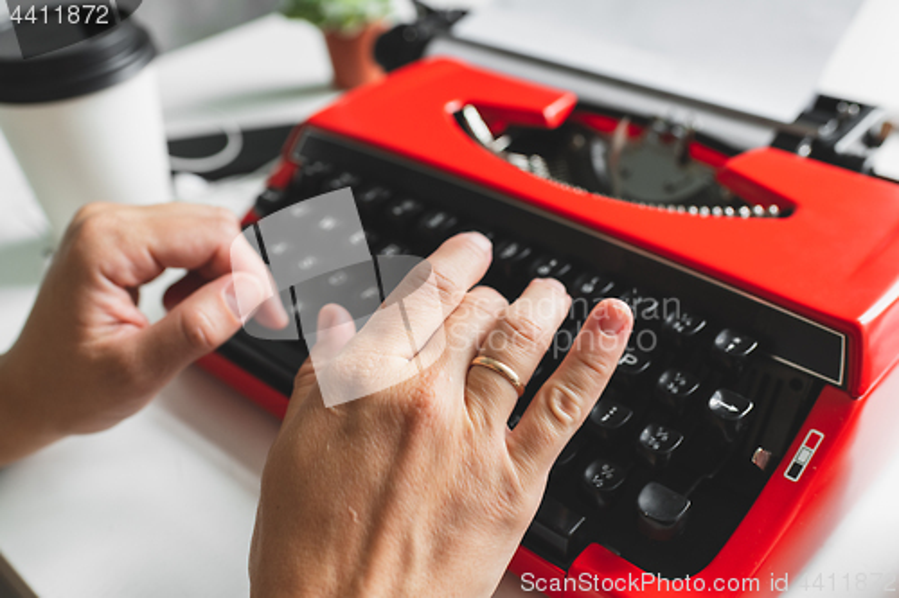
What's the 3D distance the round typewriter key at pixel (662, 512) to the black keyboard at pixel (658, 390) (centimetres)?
4.4 centimeters
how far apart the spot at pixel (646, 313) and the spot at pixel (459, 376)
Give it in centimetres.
9.1 centimeters
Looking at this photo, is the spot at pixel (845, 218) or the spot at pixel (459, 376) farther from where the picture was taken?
the spot at pixel (845, 218)
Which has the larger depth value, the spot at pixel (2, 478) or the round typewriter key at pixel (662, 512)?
the spot at pixel (2, 478)
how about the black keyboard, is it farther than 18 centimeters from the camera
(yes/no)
yes
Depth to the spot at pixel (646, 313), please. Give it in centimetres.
38.6 centimeters
